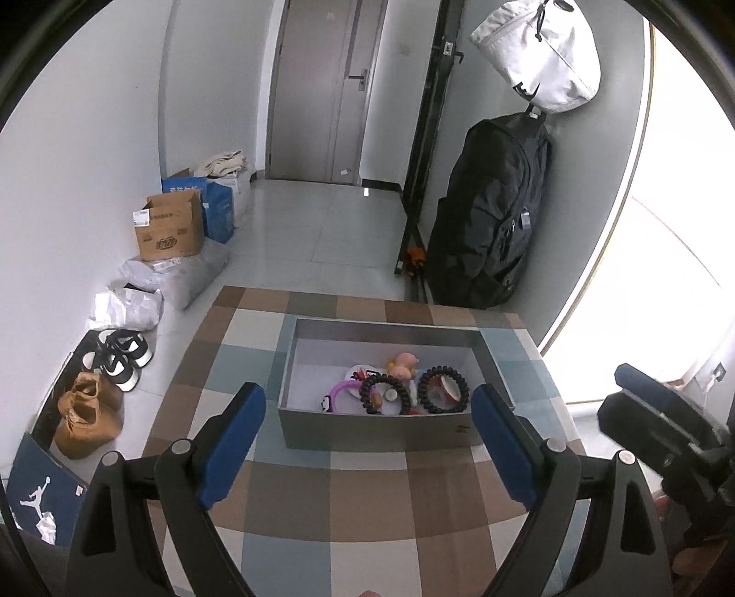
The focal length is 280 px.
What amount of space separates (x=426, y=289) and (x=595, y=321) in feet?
2.521

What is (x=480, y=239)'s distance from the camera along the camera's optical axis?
1.640 ft

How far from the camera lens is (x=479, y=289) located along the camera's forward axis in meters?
0.548

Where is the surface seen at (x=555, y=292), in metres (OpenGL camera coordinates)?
(0.347, 0.039, -0.438)

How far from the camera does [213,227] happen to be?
112.1 centimetres

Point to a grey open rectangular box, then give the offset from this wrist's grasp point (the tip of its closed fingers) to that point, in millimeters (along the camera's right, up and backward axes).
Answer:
[381, 432], offset (11, -53, -65)

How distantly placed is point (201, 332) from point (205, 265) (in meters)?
0.829

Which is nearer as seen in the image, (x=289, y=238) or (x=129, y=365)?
(x=129, y=365)

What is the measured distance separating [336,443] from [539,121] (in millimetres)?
639

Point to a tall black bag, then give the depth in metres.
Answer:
(491,211), 0.458 metres

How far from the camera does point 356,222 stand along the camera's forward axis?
66.27 inches

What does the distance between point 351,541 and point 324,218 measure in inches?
67.58

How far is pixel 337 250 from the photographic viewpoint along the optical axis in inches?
54.03

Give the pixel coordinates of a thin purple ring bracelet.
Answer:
[340,394]

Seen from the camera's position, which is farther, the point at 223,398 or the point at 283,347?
the point at 283,347

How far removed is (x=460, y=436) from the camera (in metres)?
0.213

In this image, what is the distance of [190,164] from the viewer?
1.153 metres

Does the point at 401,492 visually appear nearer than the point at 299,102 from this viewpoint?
Yes

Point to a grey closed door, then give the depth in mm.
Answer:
(321,87), 1759 mm

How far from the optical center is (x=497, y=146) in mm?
412

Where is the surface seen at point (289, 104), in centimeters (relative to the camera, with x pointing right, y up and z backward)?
(-64.7, 175.1, -184.2)

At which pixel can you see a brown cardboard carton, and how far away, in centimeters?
(169, 227), 83.2 centimeters
